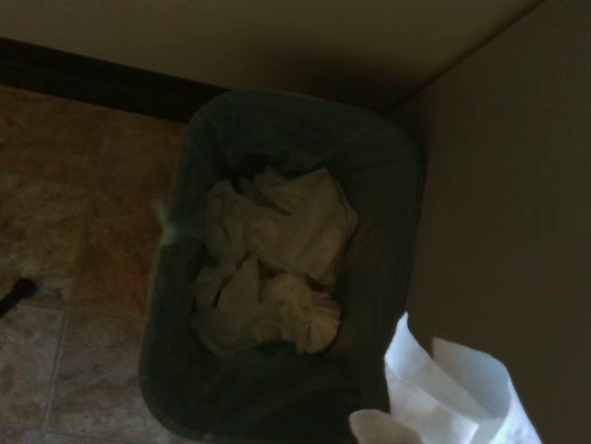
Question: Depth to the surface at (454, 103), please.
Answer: 55.4 centimeters

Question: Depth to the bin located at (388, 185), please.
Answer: 65.0 centimeters

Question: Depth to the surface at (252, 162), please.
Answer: 74.5 centimeters

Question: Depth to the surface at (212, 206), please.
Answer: 72.3 centimeters

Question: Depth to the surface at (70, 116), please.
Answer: 90.2 centimeters

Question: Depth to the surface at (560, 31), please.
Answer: 39.7 centimeters

